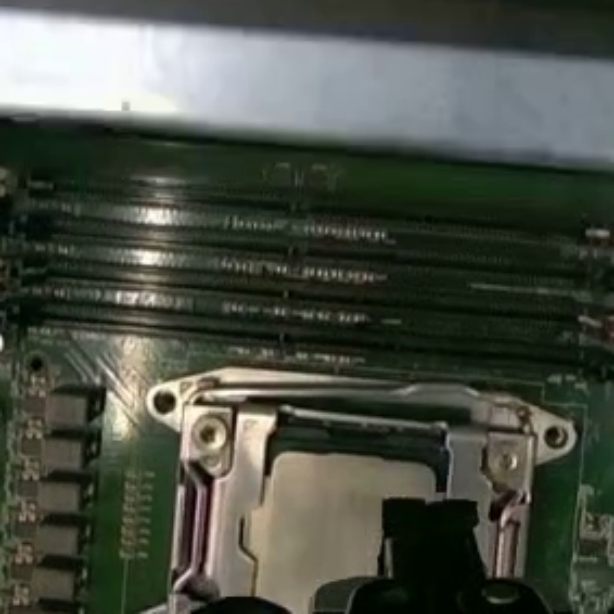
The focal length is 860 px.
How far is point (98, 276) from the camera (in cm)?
20.5
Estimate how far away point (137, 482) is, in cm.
20.6
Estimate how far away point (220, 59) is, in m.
0.06
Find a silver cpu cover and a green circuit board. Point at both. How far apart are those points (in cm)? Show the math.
Silver cpu cover: pixel (291, 458), depth ≈ 19.9 cm
Green circuit board: pixel (157, 261), depth ≈ 20.5 cm
Offset across the image ≈ 5.6 cm
Depth offset = 20.5 - 19.9 = 0.6 cm
Distance = √(offset across the image² + depth offset²) = √(5.6² + 0.6²) = 5.6 cm
